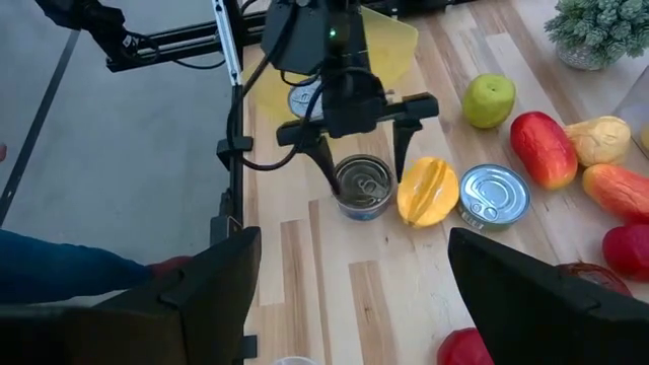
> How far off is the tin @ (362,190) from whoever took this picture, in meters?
0.431 m.
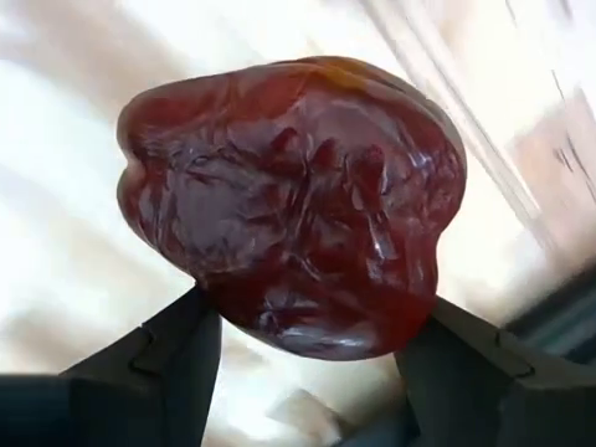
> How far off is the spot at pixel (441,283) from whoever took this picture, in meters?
0.241 m.
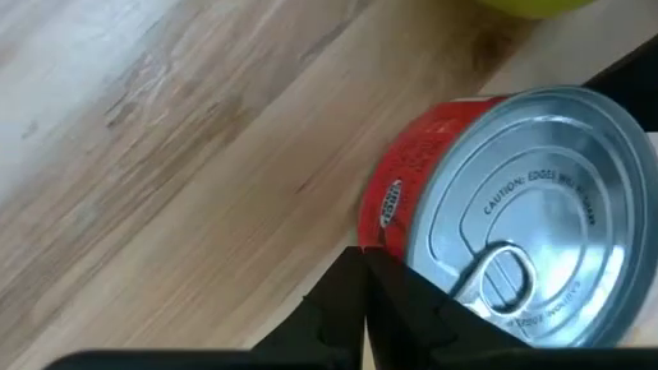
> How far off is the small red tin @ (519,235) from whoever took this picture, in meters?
0.110 m.
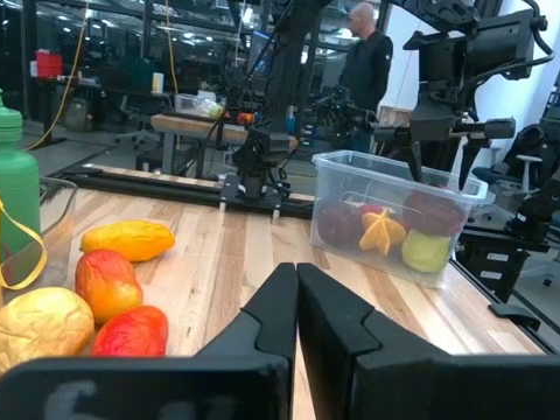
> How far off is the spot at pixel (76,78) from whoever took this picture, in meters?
4.214 m.
